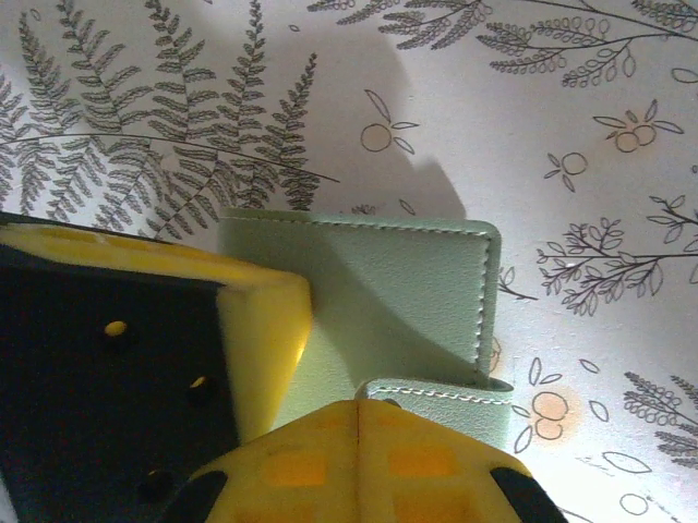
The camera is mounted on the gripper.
1. What's the planar correction from the current tool axis to the fern-printed table cover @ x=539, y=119, in inches?
1.9 inches to the right, 2.3 inches up.
2. Teleop check — nudging the hand 1 inch forward, would it still be short of the fern-printed table cover? Reply YES or NO.
YES.
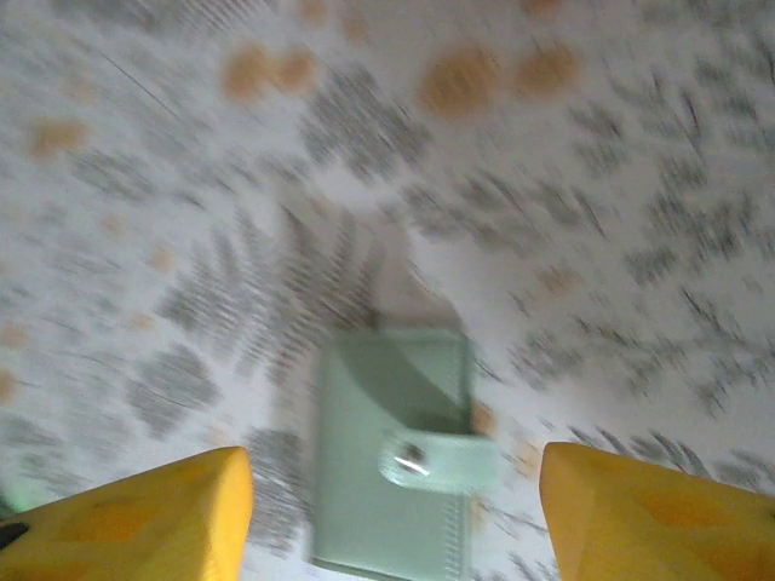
3. Teleop check — nudging the hand 3 inches forward, would it still be short of the fern-printed table cover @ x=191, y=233? Reply YES or NO.
YES.
